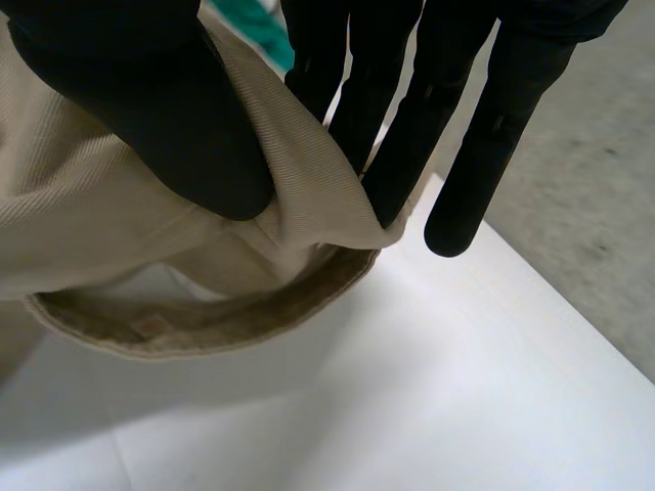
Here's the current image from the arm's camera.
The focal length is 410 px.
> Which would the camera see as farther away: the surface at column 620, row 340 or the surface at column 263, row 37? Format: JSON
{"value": "surface at column 263, row 37"}
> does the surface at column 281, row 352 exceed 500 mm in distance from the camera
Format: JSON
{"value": false}
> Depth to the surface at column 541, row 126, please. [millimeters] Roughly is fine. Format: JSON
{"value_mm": 537}
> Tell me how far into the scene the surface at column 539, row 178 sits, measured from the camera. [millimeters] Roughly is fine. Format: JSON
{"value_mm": 544}
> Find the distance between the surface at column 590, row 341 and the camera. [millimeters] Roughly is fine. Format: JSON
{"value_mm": 474}
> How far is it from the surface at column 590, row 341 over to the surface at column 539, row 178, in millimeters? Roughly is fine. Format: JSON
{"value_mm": 217}
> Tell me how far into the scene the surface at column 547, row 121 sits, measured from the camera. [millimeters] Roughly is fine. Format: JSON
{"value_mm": 532}
